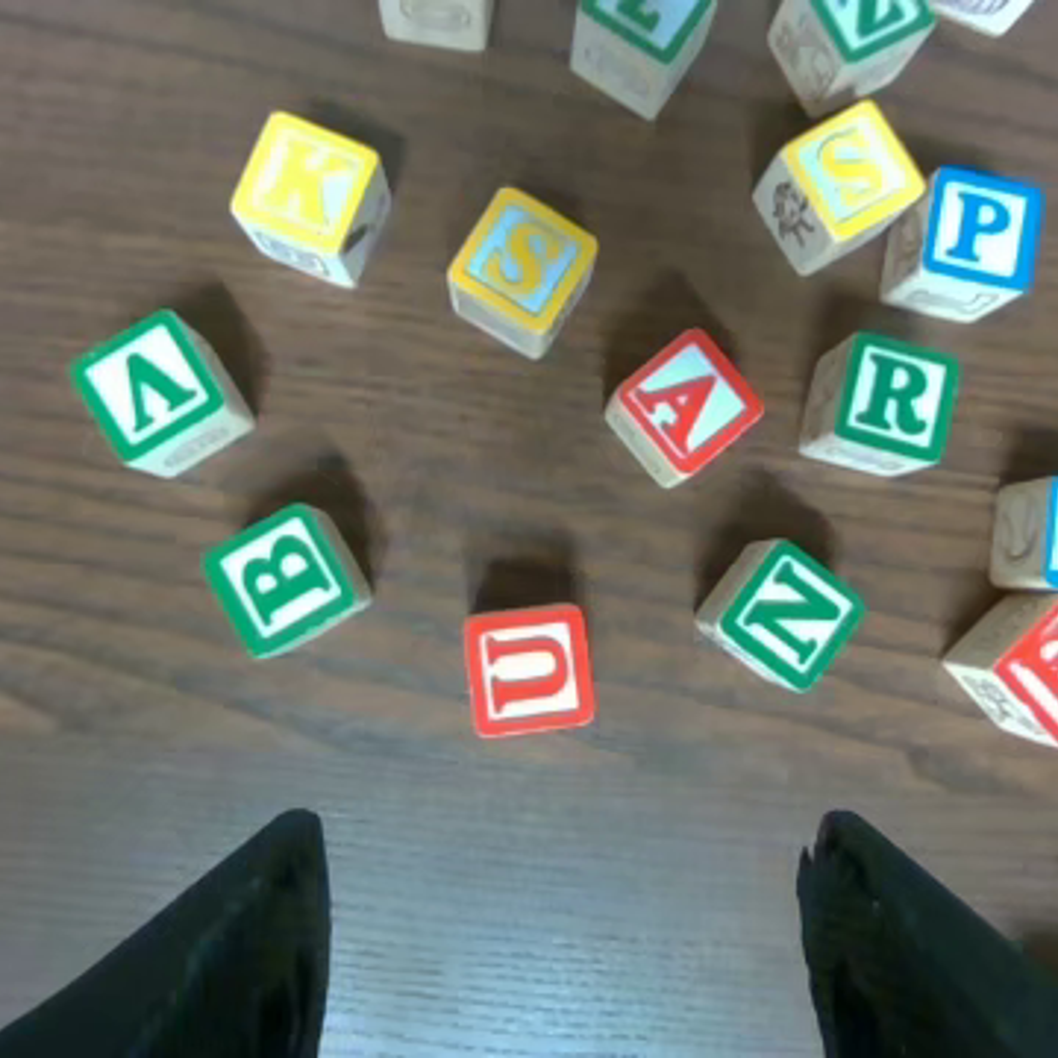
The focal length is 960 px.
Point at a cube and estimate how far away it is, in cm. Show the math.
Pixel: (151, 380)
Edges: (122, 332), (199, 461)
Apparent size = √((199 - 122)² + (461 - 332)²) = 150 px
True size ≈ 3.8 cm
Depth = focal length · true size / apparent size = 960 · 3.8 / 150 = 24.3 cm
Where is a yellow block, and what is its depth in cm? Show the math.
Pixel: (850, 163)
Edges: (824, 124), (884, 218)
Apparent size = √((884 - 824)² + (218 - 124)²) = 112 px
True size ≈ 3.0 cm
Depth = focal length · true size / apparent size = 960 · 3.0 / 112 = 25.7 cm
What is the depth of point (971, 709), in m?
0.278
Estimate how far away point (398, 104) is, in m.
0.279
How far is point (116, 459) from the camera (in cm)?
26.8
